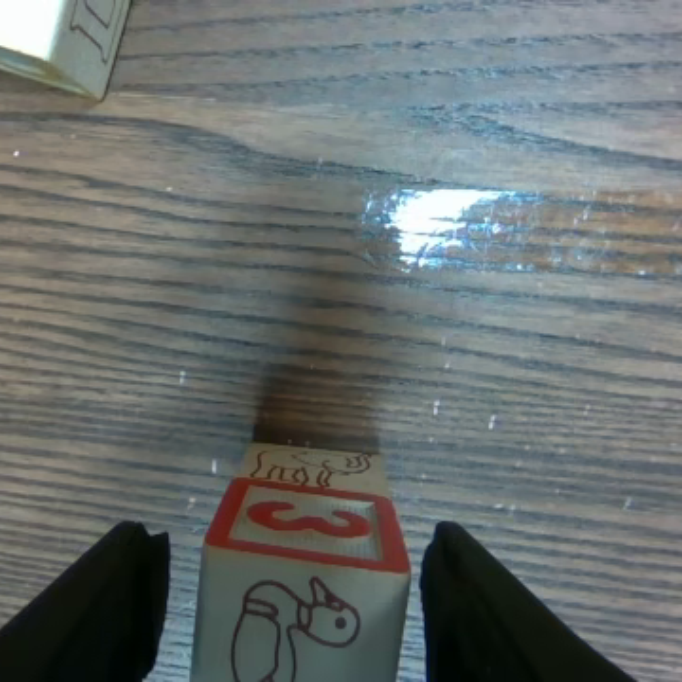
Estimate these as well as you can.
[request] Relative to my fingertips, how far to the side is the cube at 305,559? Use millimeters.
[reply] 6 millimetres right
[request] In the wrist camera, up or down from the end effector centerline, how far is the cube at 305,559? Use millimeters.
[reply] 7 millimetres up
